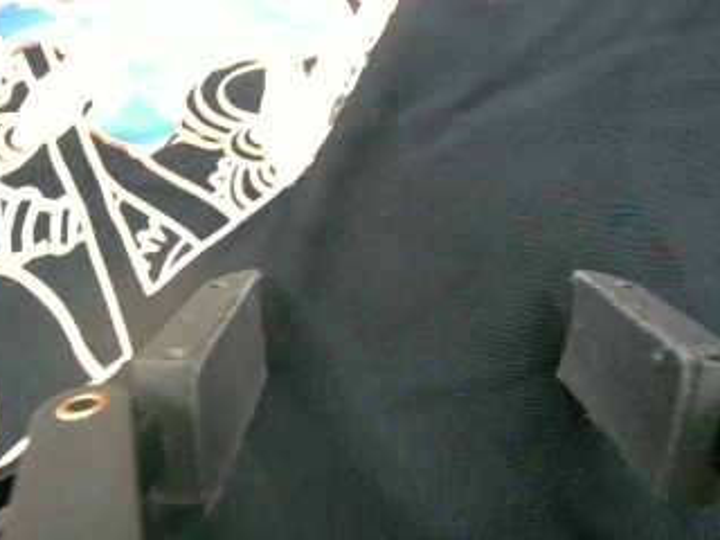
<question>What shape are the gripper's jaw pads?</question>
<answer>They are roughly rectangular blocks with flat inner faces.</answer>
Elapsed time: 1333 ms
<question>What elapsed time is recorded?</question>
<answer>1333 ms</answer>
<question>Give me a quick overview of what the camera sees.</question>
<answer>An open gripper is held over dark fabric that fills the view. The upper left of the fabric has a printed design with white lines and some blue patches, and bright light washes out part of it.</answer>
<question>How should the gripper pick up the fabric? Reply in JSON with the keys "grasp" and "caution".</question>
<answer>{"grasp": "Lower the open jaws onto the fabric and close them to pinch up a fold", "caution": "Lift slowly so the fabric doesn't slip or snag, and avoid scraping the print"}</answer>
<question>In this picture, how far from the camera is the cloth located at x=457, y=257 in m?</question>
<answer>0.101</answer>
